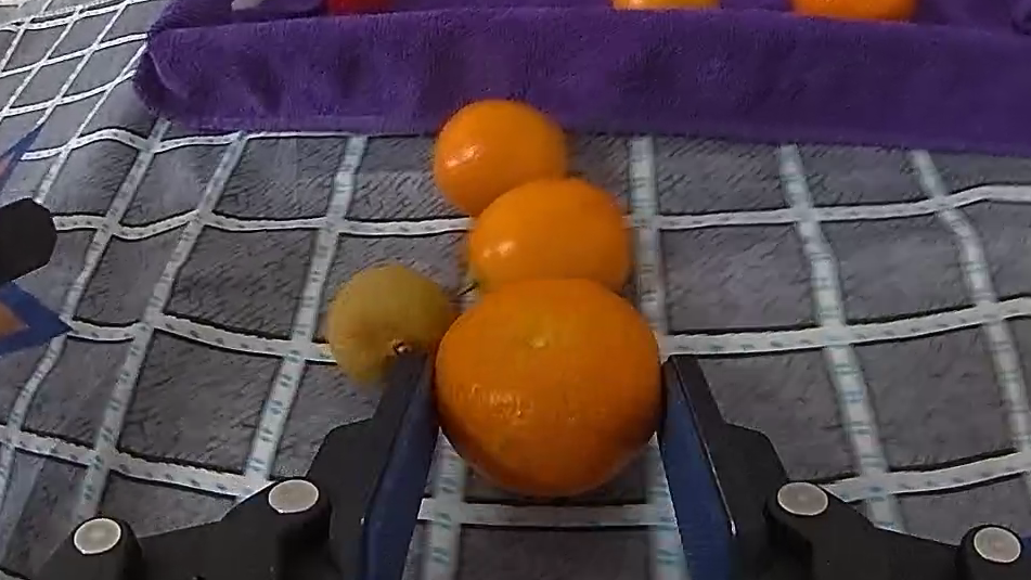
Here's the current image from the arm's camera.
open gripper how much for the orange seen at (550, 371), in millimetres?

37 mm.

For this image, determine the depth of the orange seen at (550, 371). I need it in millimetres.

102 mm.

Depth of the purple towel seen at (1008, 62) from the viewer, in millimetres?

154 mm.

